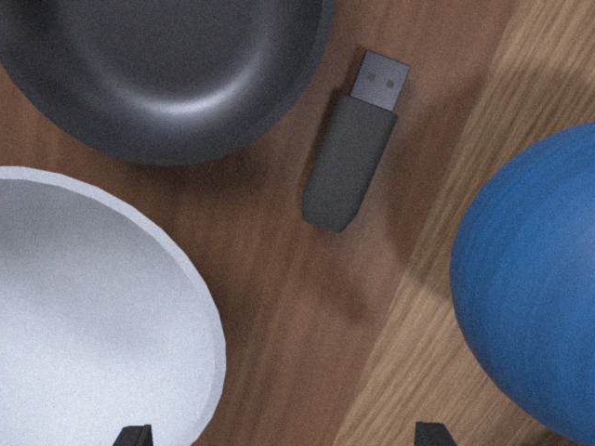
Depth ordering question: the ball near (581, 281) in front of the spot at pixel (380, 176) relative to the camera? yes
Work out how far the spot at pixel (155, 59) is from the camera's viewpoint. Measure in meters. roughly 0.111 meters
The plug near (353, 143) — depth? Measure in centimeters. roughly 11.3 centimeters
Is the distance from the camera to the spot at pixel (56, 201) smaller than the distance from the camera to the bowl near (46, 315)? yes
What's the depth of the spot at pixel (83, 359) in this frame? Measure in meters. roughly 0.140 meters
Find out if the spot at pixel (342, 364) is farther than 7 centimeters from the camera yes
